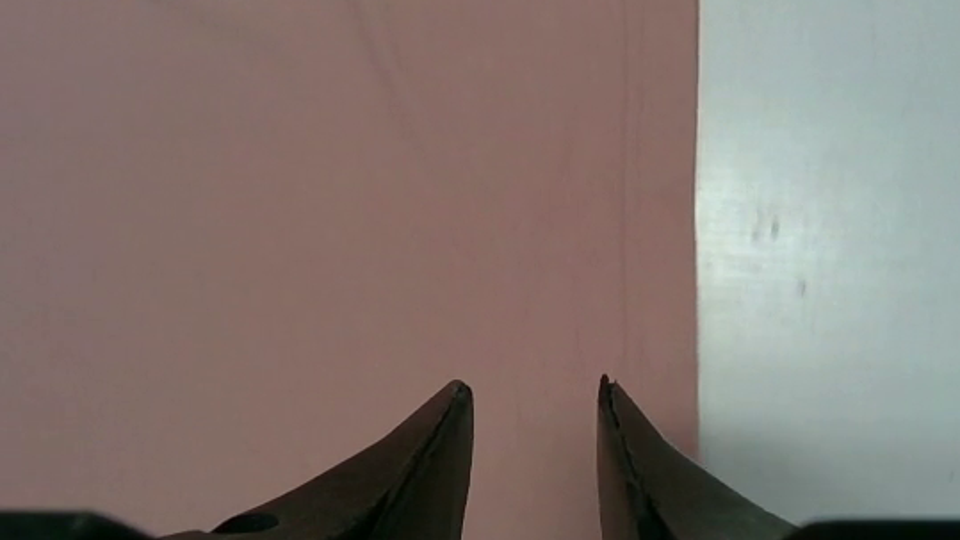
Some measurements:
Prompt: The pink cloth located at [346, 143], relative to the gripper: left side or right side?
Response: Left, that's it.

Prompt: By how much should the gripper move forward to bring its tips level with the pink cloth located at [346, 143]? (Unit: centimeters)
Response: It's 14.7 cm.

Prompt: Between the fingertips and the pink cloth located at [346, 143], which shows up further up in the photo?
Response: In the photo, the pink cloth located at [346, 143] appears further up.

